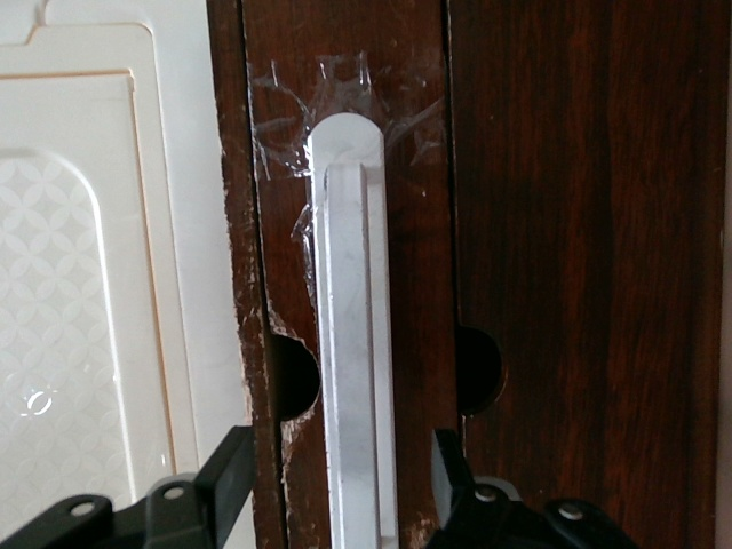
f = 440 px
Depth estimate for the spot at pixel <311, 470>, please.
19.6 centimetres.

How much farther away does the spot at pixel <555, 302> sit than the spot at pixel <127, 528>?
8.3 centimetres.

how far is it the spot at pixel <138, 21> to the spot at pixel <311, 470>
20.6 centimetres.

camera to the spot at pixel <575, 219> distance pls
18.0 centimetres.

